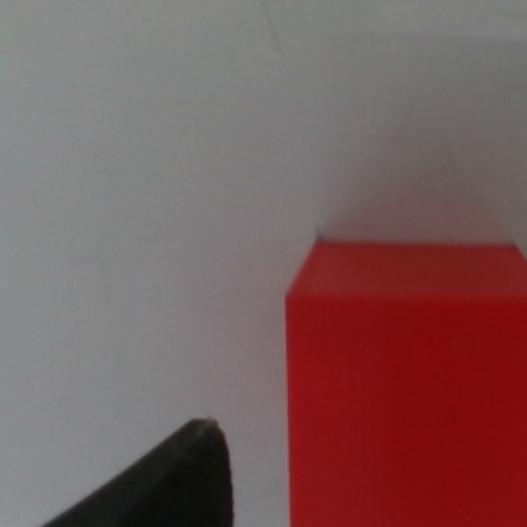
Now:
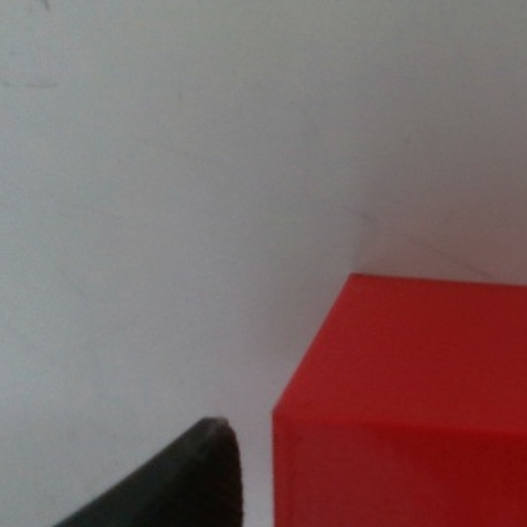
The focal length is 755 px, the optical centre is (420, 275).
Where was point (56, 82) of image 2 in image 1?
out of view
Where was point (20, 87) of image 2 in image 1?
out of view
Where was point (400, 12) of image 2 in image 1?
out of view
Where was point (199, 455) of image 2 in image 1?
on the gripper
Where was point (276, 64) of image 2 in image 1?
out of view
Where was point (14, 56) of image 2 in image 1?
out of view
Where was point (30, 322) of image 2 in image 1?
out of view
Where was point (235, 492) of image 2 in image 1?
on the gripper
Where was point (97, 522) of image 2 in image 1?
on the gripper
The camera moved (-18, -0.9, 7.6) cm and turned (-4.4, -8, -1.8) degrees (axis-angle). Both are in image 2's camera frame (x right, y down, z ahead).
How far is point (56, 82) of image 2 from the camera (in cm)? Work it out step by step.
In image 1: out of view, so can't triangulate
Estimated depth ≈ 12.9 cm
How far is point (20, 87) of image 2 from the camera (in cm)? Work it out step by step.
In image 1: out of view, so can't triangulate
Estimated depth ≈ 13.0 cm
